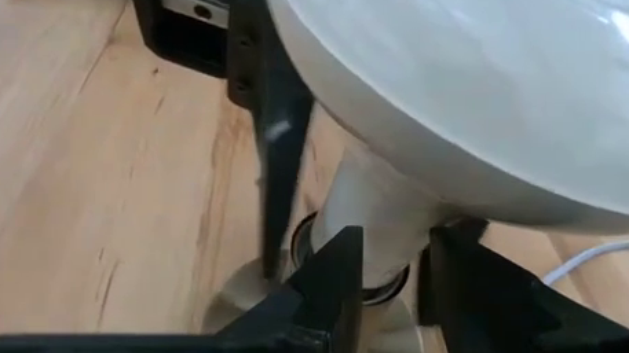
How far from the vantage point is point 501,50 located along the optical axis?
7.3 cm

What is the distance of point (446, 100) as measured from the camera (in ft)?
0.237

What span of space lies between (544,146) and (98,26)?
1.237ft

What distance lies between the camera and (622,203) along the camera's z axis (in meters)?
0.073

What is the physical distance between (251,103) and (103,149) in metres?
0.140

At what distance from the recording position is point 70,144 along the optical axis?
0.877 ft

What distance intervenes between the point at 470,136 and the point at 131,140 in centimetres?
24.8

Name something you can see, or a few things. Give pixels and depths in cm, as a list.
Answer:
- white lightbulb (508, 72): 7.2 cm

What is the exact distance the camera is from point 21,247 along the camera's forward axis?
21.5cm

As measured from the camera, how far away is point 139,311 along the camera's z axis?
0.666ft

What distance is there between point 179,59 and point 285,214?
0.088 m

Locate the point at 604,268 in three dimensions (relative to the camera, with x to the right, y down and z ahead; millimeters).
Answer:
(188, 60, 271)

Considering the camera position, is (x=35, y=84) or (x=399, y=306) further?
(x=35, y=84)

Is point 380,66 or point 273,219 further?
point 273,219

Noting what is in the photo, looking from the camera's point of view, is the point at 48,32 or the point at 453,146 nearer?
the point at 453,146

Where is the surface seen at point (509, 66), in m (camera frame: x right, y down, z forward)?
(0.033, -0.019, 0.072)

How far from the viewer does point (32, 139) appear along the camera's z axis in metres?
0.266

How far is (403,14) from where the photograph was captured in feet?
0.249
